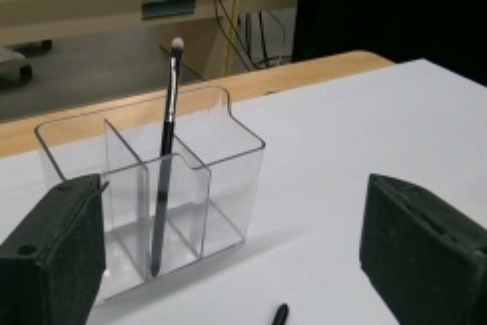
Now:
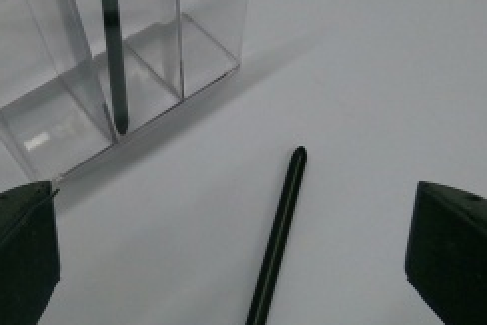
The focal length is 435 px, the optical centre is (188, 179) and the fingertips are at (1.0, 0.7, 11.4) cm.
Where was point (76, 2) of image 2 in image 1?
[149, 185]
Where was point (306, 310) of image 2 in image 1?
out of view
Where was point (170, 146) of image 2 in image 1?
[186, 291]
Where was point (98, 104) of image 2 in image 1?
[144, 250]
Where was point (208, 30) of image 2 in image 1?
[225, 213]
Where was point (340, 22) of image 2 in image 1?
[322, 220]
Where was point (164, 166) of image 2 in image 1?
[180, 305]
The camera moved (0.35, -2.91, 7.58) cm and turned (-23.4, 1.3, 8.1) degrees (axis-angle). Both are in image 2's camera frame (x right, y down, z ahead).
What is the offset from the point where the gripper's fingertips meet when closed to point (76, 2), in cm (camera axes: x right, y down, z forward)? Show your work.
In image 1: (149, 185)
Lens distortion: small
With the camera's turn undone = (149, 185) rotated by (23.4, -1.3, -8.1) degrees = (123, 5)
Disparity in x = 123 - 76 = 47 px
Pixels from centre = 123 - 188 = -65 px
Depth = (focal length * move right - pixels from centre * move ahead) / disparity = (435 * 0.35 - (-65) * 7.58) / 47 = (152.25 - (-492.7)) / 47 = 644.95 / 47 = 13.7 cm
Right of the camera = (x - centre x) * depth / focal length = (76 - 188) * 13.7 / 435 = -3.5 cm
Down from the camera = (y - centre y) * depth / focal length = (2 - 179) * 13.7 / 435 = -5.6 cm
From the fingertips = (right, down, depth) - fingertips = (-3.5, -5.6, 13.7) - (1.0, 0.7, 11.4) = (-4.5, -6.3, 2.3) cm
Between the fingers? no
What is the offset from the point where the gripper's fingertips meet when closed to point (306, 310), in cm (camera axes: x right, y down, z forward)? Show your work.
In image 1: out of view, so can't triangulate
Estimated depth: about 17.5 cm
Right of the camera = (x - centre x) * depth / focal length = (306 - 188) * 17.5 / 435 = 4.7 cm
Down from the camera = (y - centre y) * depth / focal length = (310 - 179) * 17.5 / 435 = 5.3 cm
From the fingertips = (right, down, depth) - fingertips = (4.7, 5.3, 17.5) - (1.0, 0.7, 11.4) = (3.7, 4.6, 6.1) cm
Between the fingers? no
